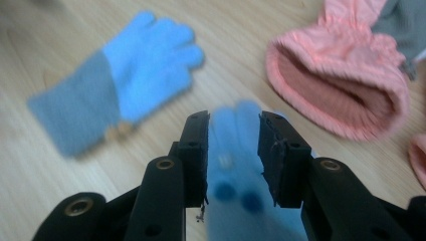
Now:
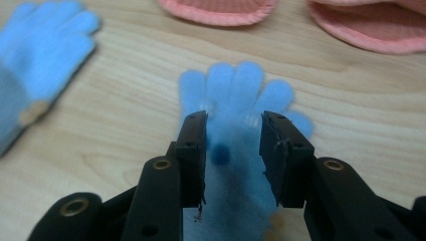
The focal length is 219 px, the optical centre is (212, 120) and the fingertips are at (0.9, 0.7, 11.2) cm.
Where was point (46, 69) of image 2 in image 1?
[142, 92]
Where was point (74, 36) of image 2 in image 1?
[177, 67]
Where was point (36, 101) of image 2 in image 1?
[124, 120]
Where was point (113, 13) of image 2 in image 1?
[217, 54]
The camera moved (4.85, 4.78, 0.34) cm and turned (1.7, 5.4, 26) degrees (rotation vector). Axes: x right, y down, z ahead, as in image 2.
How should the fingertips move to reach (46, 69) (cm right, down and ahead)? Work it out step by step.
Same point in image 1: (142, 92)
Lens distortion: small
Without the rotation = (142, 92) rotated by (-1.7, -5.4, -26) degrees = (115, 137)
Disparity in x = 115 - 46 = 69 px
Pixels from centre = 115 - 212 = -97 px
Depth = (focal length × move right - pixels from centre × move ahead) / disparity = (219 × 4.85 - (-97) × 0.34) / 69 = (1062.15 - (-32.98)) / 69 = 1095.13 / 69 = 15.9 cm
Right of the camera = (x - centre x) × depth / focal length = (46 - 212) × 15.9 / 219 = -12.1 cm
Down from the camera = (y - centre y) × depth / focal length = (69 - 120) × 15.9 / 219 = -3.7 cm
From the fingertips = (right, down, depth) - fingertips = (-12.1, -3.7, 15.9) - (0.9, 0.7, 11.2) = (-13.0, -4.4, 4.7) cm
Between the fingers? no
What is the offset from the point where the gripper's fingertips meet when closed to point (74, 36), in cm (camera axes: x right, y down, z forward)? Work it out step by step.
Same point in image 1: (177, 67)
Lens distortion: small
Without the rotation = (177, 67) rotated by (-1.7, -5.4, -26) degrees = (138, 98)
Disparity in x = 138 - 74 = 64 px
Pixels from centre = 138 - 212 = -74 px
Depth = (focal length × move right - pixels from centre × move ahead) / disparity = (219 × 4.85 - (-74) × 0.34) / 64 = (1062.15 - (-25.16)) / 64 = 1087.31 / 64 = 17.0 cm
Right of the camera = (x - centre x) × depth / focal length = (74 - 212) × 17.0 / 219 = -10.7 cm
Down from the camera = (y - centre y) × depth / focal length = (36 - 120) × 17.0 / 219 = -6.5 cm
From the fingertips = (right, down, depth) - fingertips = (-10.7, -6.5, 17.0) - (0.9, 0.7, 11.2) = (-11.6, -7.2, 5.8) cm
Between the fingers? no
